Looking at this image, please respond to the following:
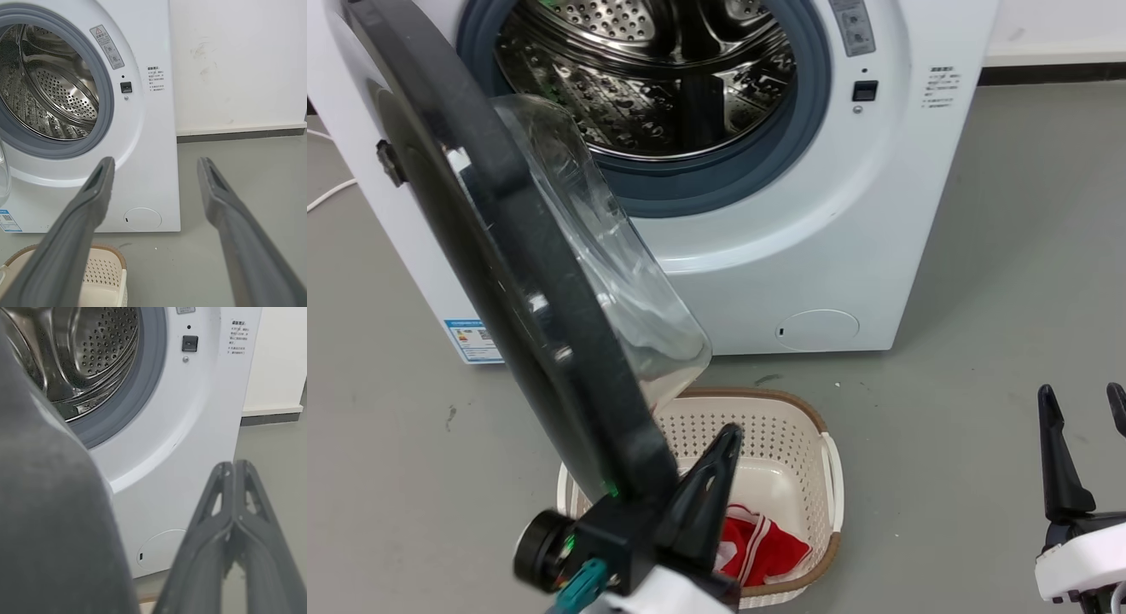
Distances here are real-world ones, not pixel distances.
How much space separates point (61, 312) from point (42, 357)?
0.347 feet

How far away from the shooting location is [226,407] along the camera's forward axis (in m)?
0.52

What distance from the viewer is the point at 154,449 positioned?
1.784 feet

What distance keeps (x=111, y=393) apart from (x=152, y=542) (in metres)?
0.28

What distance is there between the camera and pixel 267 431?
125.3 cm

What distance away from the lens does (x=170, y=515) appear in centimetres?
62.0

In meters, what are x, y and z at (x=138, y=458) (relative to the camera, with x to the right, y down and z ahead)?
(-0.021, -0.003, 0.545)

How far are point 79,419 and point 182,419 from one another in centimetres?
14.5

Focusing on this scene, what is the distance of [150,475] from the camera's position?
0.55 metres

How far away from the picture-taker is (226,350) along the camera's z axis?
1.521ft

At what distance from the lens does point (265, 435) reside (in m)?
1.23

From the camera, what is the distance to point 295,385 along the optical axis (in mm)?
1262

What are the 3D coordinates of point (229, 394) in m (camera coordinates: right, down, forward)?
(0.114, -0.101, 0.506)

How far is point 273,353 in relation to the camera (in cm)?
115.3

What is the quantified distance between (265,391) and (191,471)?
812mm

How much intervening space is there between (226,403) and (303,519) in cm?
51.1

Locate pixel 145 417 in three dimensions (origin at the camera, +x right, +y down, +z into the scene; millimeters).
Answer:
(-12, -64, 515)
